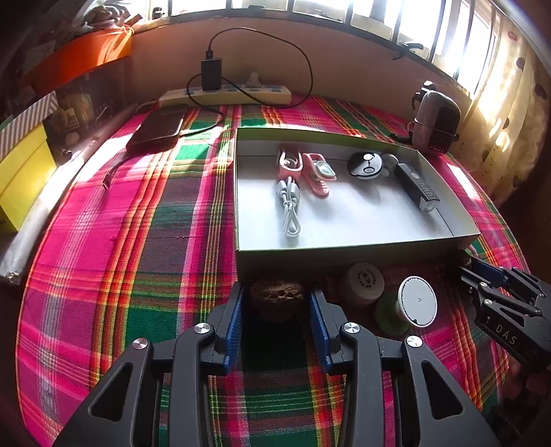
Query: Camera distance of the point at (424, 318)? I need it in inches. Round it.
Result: 4 inches
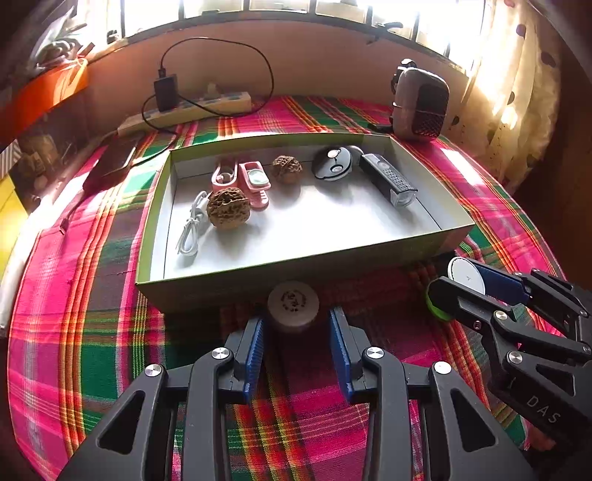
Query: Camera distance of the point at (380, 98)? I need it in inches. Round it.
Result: 19 inches
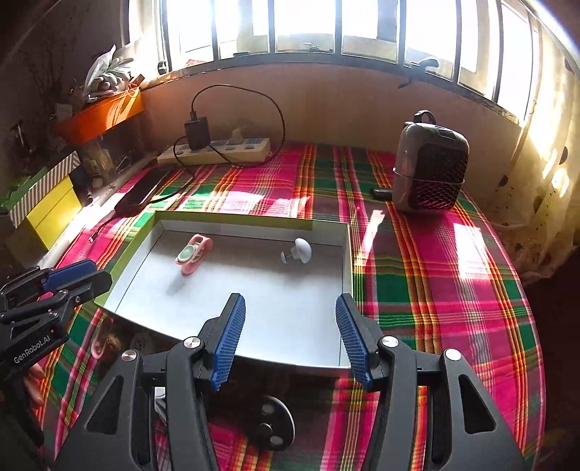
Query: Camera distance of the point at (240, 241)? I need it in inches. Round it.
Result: 10 inches
